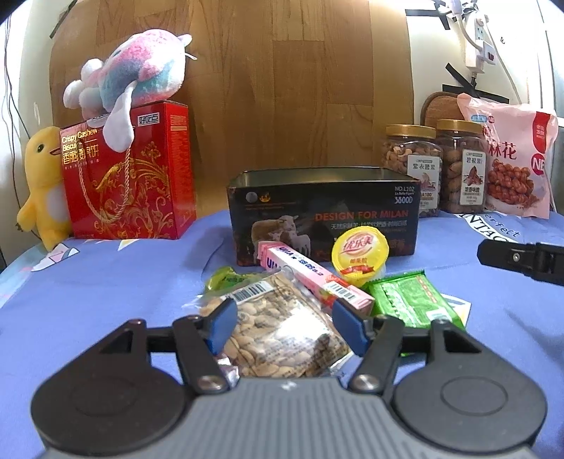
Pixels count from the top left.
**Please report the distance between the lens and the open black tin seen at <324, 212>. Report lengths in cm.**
It's about 25.1 cm away.

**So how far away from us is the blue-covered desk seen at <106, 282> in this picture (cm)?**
It's roughly 23.3 cm from the lens.

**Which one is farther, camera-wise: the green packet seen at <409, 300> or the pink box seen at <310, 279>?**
Looks like the pink box.

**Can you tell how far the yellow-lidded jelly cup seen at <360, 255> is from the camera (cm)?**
The yellow-lidded jelly cup seen at <360, 255> sits about 20.1 cm away.

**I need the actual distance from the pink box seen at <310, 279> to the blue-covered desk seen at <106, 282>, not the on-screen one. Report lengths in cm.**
I'd say 21.7 cm.

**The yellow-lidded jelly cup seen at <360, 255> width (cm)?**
Looks like 4.7 cm.

